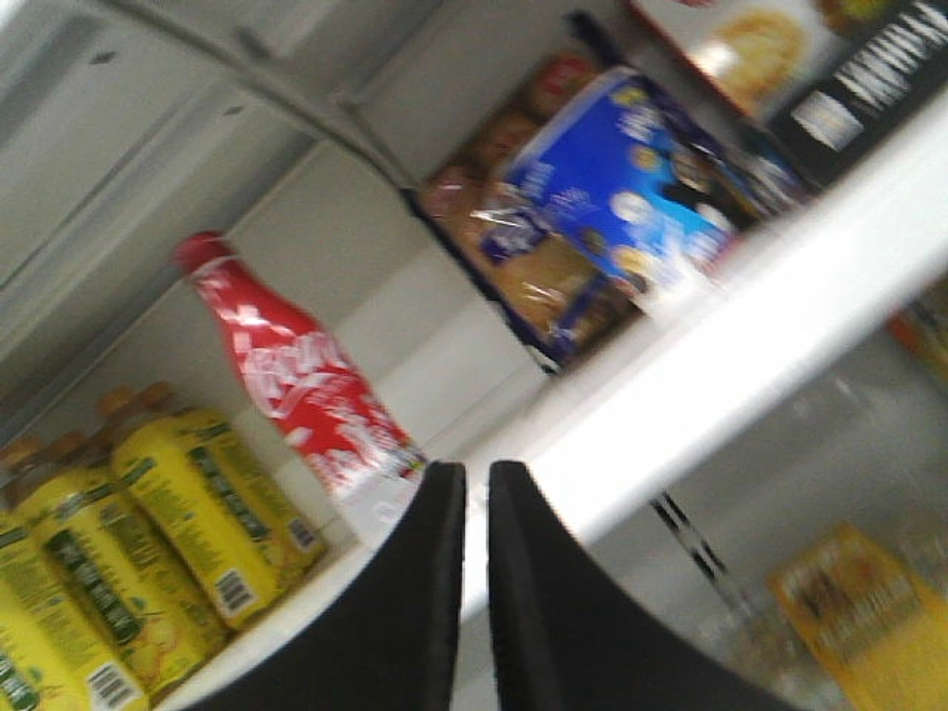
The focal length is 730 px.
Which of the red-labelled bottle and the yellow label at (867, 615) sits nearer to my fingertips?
The red-labelled bottle
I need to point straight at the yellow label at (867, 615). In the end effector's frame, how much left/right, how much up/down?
22.5 cm right, then 22.7 cm down
